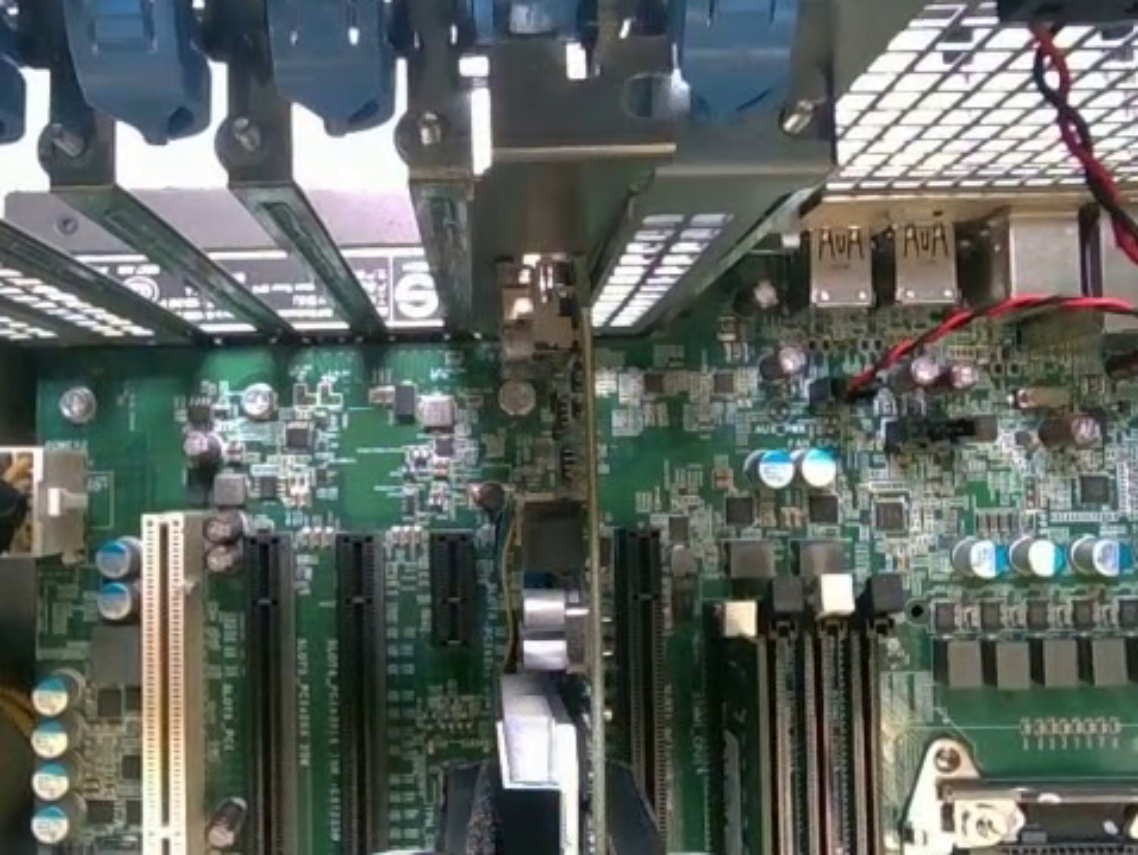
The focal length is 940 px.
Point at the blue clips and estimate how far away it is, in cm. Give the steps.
Pixel: (136, 29)
Edges: (69, 46), (193, 22)
Apparent span = √((193 − 69)² + (46 − 22)²) = 126 px
Real span ≈ 1.2 cm
Distance from the camera = focal length × real span ÷ apparent span = 940 × 1.2 ÷ 126 = 9.0 cm
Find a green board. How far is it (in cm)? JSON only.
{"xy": [298, 432], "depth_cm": 21.4}
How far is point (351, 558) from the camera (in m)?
0.207
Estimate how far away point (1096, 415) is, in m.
0.210
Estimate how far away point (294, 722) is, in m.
0.210
